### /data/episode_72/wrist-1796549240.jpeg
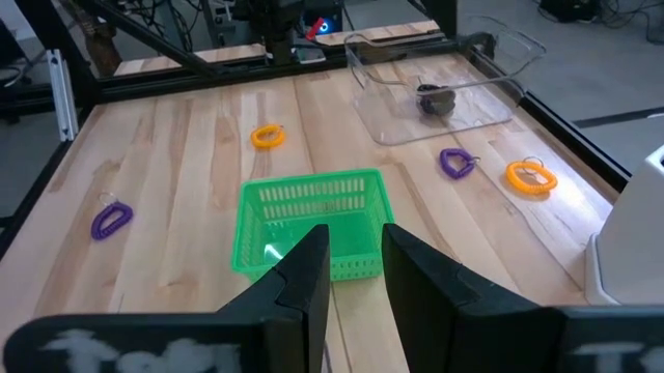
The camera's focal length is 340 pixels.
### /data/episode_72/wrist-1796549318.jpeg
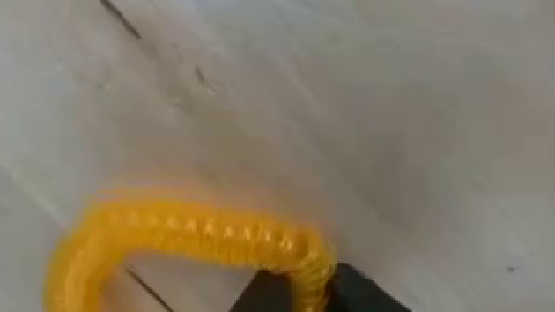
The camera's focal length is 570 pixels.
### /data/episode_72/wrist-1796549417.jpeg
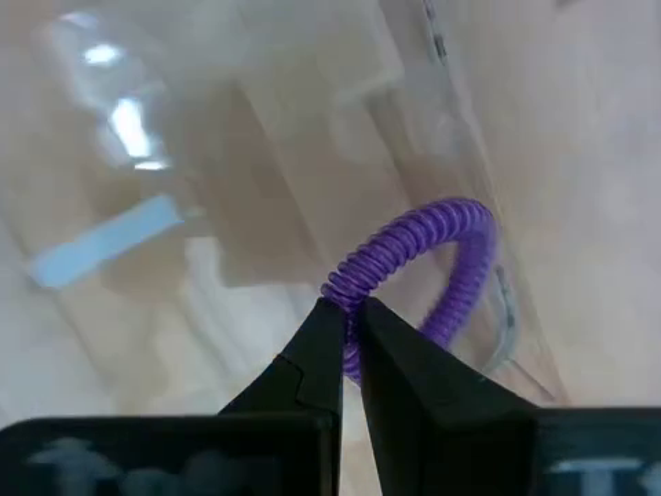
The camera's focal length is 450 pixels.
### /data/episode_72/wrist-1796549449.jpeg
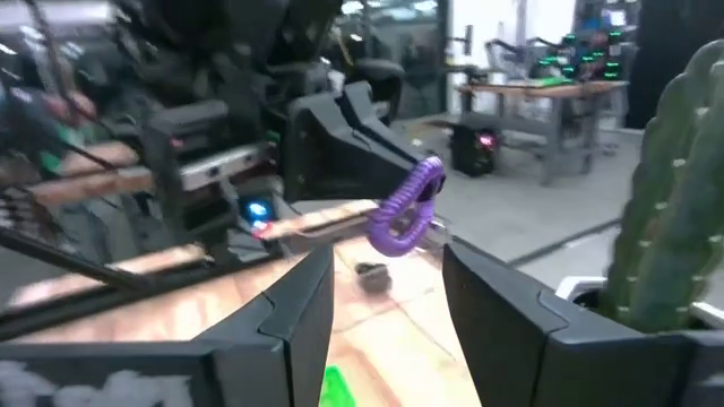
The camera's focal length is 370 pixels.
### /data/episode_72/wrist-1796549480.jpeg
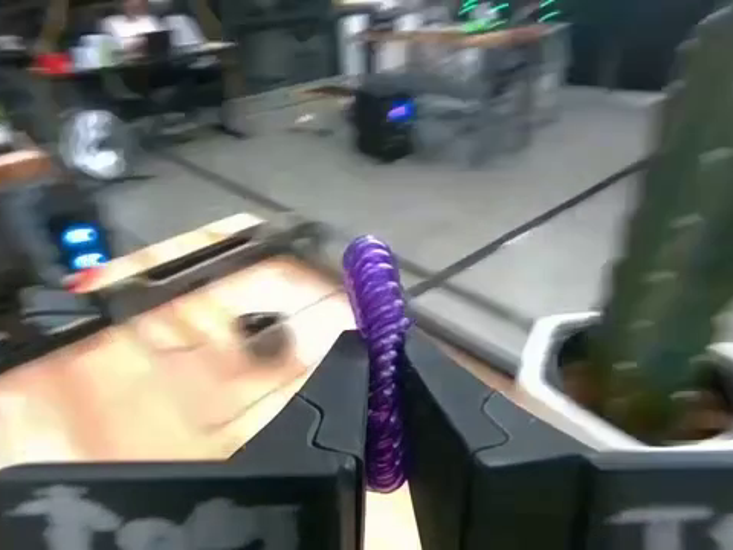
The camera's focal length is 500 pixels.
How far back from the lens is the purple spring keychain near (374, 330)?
Approximately 0.102 meters
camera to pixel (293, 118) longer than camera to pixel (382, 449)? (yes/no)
Yes
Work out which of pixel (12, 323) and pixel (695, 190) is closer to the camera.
Pixel (695, 190)
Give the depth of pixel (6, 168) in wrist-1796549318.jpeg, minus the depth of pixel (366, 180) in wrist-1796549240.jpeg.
-0.272 meters
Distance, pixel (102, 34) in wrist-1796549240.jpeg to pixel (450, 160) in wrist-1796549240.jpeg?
Approximately 0.657 meters
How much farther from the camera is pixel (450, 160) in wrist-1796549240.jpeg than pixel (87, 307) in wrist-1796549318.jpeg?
0.349 meters
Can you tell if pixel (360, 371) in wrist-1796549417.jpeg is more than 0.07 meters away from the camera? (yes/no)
Yes
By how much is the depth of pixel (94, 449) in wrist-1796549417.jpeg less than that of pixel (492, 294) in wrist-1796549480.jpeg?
2.204 meters
